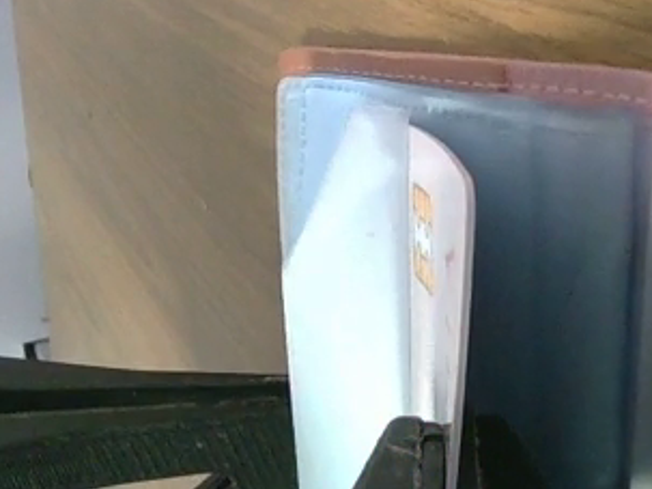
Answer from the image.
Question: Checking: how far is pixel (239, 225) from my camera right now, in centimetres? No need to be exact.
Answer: It's 19 centimetres away.

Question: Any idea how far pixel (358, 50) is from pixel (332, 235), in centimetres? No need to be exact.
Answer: About 3 centimetres, straight-line.

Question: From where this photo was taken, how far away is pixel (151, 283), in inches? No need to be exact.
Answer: I'd estimate 11 inches.

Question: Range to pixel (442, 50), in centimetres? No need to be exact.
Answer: 11 centimetres, roughly.

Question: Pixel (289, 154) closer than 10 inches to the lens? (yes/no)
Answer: Yes

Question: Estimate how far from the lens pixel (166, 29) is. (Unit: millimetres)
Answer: That's 216 millimetres.

